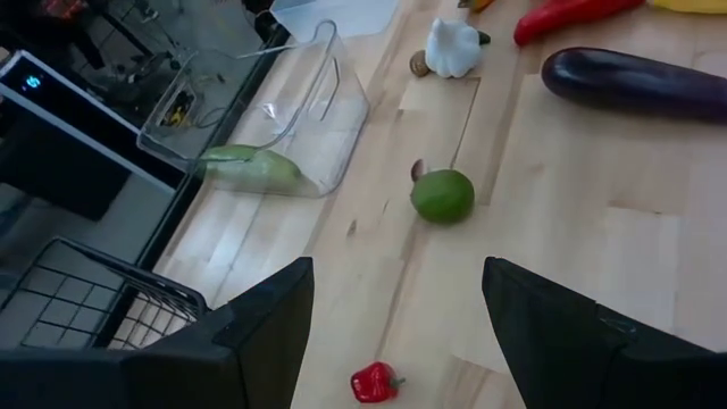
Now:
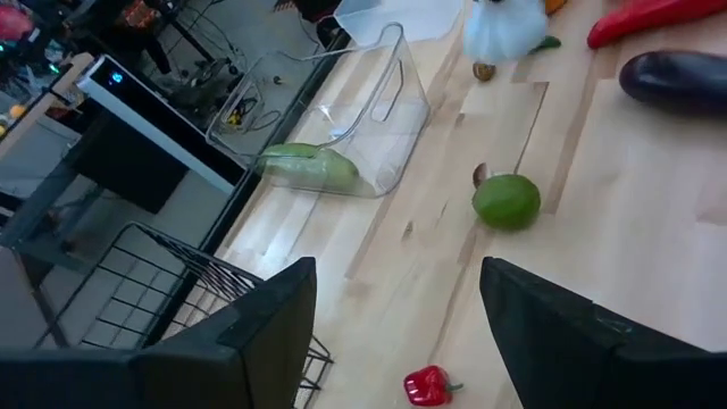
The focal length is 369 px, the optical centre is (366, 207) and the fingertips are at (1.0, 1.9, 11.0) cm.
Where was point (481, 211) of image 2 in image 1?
[419, 207]
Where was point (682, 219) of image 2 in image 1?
[596, 208]
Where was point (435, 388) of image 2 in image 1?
[380, 385]
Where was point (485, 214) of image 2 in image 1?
[423, 209]
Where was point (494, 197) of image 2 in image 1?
[431, 192]
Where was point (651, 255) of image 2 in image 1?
[572, 241]
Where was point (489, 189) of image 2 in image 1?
[426, 185]
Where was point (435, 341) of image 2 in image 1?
[380, 338]
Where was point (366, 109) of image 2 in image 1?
[301, 109]
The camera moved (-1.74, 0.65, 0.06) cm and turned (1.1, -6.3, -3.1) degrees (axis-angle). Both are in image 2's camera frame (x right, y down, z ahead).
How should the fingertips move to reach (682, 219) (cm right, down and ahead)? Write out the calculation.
In image 1: (596, 208)
Lens distortion: small
Corrected for the turn = (596, 208) rotated by (-1.1, 6.3, 3.1) degrees = (656, 230)
Shift in x = 656 - 682 = -26 px
Pixels from centre = 656 - 366 = 290 px
Depth = (focal length * move right - pixels from centre * move ahead) / shift = (369 * (-1.74) - 290 * 0.06) / (-26) = (-642.06 - 17.4) / (-26) = -659.46 / (-26) = 25.4 cm
Right of the camera ≈ 22.0 cm
Down from the camera ≈ 0.8 cm
From the fingertips = (right, down, depth) - fingertips = (22.0, 0.8, 25.4) - (1.0, 1.9, 11.0) = (21.0, -1.1, 14.4) cm
Between the fingers? no
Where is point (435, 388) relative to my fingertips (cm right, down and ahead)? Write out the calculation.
In image 1: (380, 385)
Lens distortion: small
Corrected for the turn = (380, 385) rotated by (-1.1, 6.3, 3.1) degrees = (411, 397)
Shift in x = 411 - 435 = -24 px
Pixels from centre = 411 - 366 = 45 px
Depth = (focal length * move right - pixels from centre * move ahead) / shift = (369 * (-1.74) - 45 * 0.06) / (-24) = (-642.06 - 2.7) / (-24) = -644.76 / (-24) = 26.9 cm
Right of the camera = (x - centre x) * depth / focal length = (435 - 366) * 26.9 / 369 = 5.0 cm
Down from the camera = (y - centre y) * depth / focal length = (388 - 207) * 26.9 / 369 = 13.2 cm
From the fingertips = (right, down, depth) - fingertips = (5.0, 13.2, 26.9) - (1.0, 1.9, 11.0) = (4.0, 11.3, 15.9) cm
Between the fingers? no
